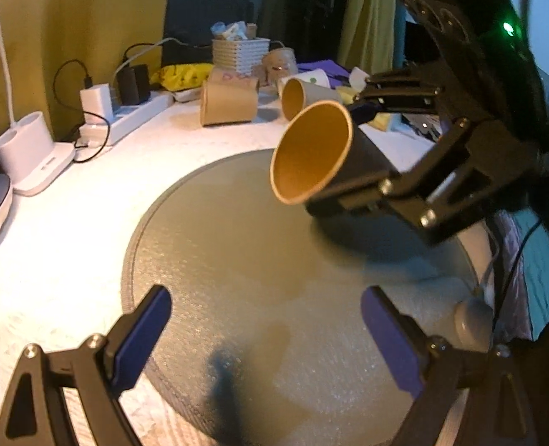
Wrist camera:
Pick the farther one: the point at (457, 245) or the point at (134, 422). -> point at (457, 245)
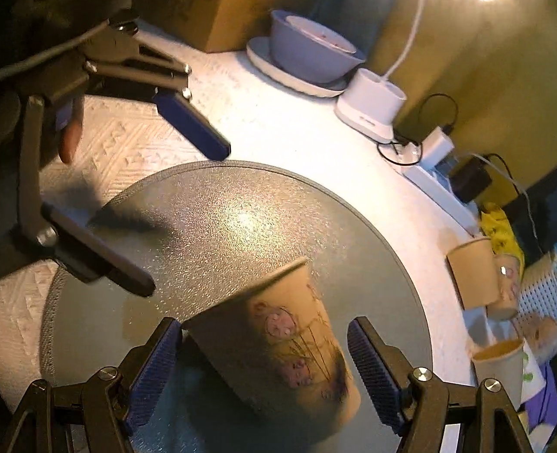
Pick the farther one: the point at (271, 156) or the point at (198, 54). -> point at (198, 54)
